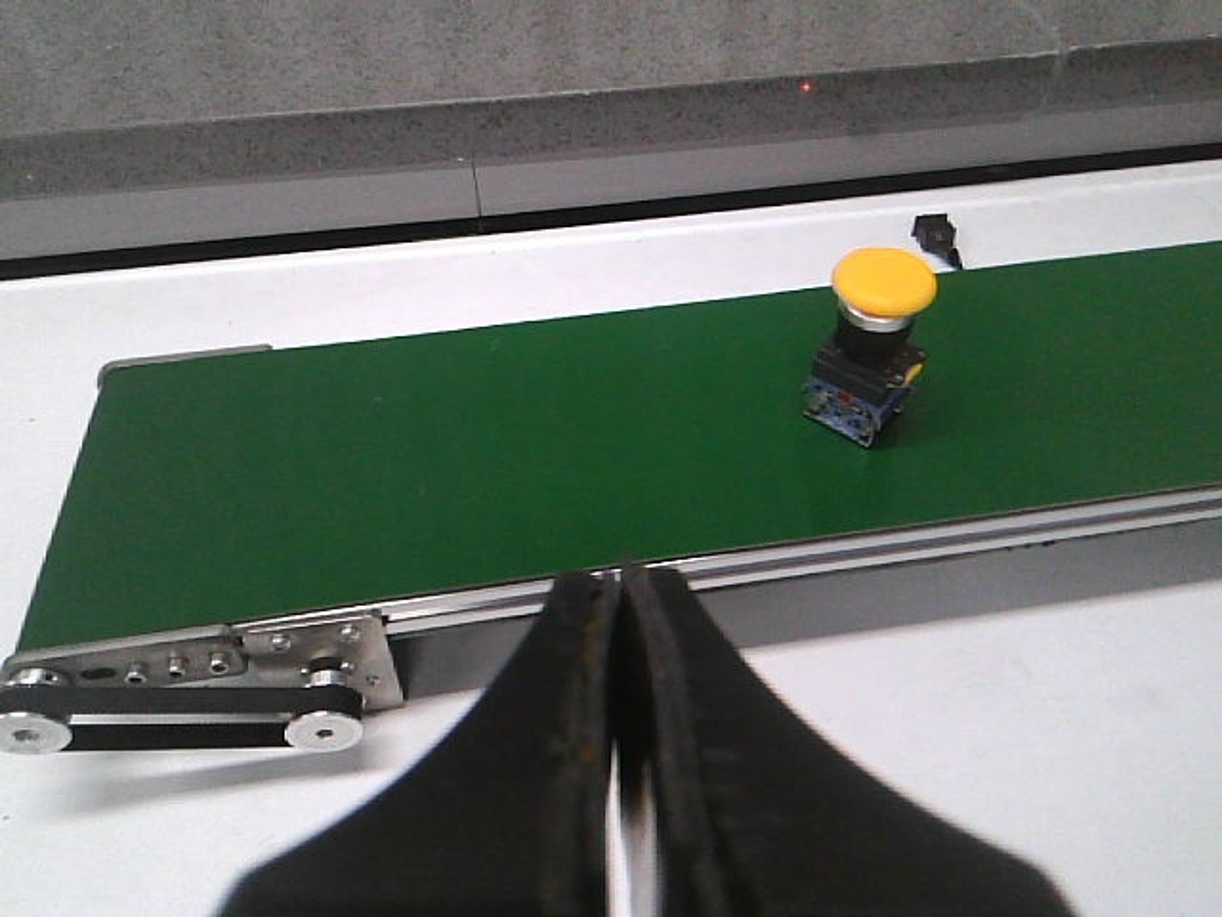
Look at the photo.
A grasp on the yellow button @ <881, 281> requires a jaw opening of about 4 centimeters.
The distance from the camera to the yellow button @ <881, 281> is 34 centimeters.
